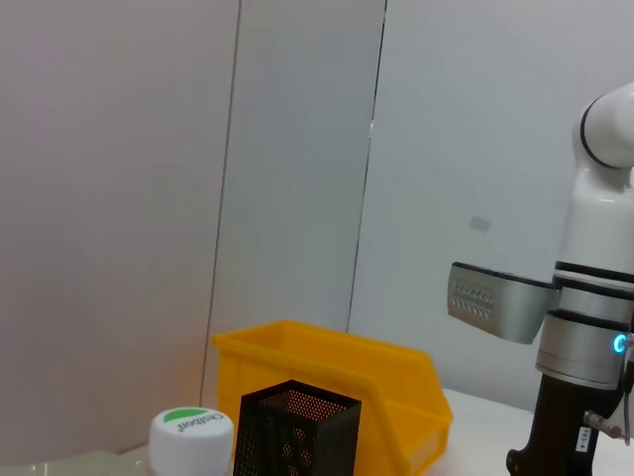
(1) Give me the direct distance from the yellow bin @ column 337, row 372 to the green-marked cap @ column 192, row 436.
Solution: 12.9 in
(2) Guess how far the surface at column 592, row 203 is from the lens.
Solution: 18.1 in
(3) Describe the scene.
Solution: A yellow open-fronted bin sits on a white surface, with a black mesh holder and a white-capped container in front of it. A white and silver robot arm with black parts reaches down on the right. Plain pale panels fill the background.
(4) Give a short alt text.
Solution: Robot arm beside a yellow bin and small containers
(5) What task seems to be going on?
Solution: Possibly a robot tabletop pick-and-place setup
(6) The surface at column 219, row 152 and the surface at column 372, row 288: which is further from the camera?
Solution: the surface at column 372, row 288
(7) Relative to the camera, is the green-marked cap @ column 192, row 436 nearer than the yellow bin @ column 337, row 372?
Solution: yes
